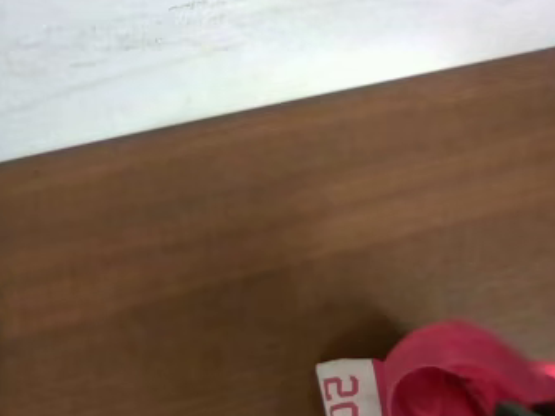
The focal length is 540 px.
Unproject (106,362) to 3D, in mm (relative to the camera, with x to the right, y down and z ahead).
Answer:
(-132, 119, 397)

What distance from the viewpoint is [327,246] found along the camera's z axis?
461mm

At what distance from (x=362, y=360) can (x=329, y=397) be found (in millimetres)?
37

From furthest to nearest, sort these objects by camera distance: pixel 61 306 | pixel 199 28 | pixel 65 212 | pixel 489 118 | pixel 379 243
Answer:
pixel 489 118 > pixel 379 243 > pixel 65 212 > pixel 61 306 > pixel 199 28

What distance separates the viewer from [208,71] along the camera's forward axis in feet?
1.387

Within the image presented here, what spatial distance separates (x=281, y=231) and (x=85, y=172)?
0.176 metres

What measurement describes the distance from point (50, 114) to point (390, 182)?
0.294 m

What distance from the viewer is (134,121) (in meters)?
0.452

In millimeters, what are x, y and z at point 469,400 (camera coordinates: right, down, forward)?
(131, 132, 370)

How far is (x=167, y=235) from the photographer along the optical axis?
44.2 cm

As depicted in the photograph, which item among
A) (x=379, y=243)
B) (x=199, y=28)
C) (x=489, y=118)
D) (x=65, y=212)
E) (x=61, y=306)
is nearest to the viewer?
(x=199, y=28)

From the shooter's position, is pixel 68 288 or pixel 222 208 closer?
pixel 68 288

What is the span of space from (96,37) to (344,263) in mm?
260

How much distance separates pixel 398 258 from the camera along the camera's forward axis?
0.468 meters

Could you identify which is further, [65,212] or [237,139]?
[237,139]

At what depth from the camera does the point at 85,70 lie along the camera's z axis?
1.219 feet

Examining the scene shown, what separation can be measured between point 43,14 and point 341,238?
28.3cm

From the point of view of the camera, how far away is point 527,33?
53.8 centimetres

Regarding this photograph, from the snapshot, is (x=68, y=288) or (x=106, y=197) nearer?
(x=68, y=288)

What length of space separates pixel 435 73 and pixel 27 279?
16.55 inches

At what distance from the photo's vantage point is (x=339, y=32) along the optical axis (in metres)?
0.432

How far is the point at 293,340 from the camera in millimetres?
427

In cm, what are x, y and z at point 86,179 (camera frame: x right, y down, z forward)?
(-16.3, -2.5, 44.8)
